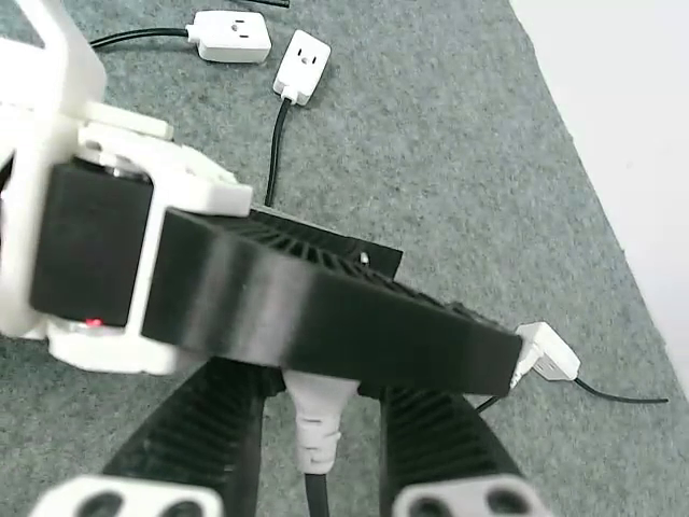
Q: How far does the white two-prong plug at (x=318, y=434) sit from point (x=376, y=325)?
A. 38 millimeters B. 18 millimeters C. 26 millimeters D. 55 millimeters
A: A
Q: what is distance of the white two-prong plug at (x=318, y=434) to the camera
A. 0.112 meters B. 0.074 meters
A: A
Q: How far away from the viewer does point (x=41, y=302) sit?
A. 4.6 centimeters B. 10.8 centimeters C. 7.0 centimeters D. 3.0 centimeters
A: B
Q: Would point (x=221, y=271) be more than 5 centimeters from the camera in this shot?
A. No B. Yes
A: B
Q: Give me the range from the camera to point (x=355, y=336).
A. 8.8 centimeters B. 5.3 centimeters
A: A
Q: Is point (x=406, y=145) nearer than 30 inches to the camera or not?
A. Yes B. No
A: A
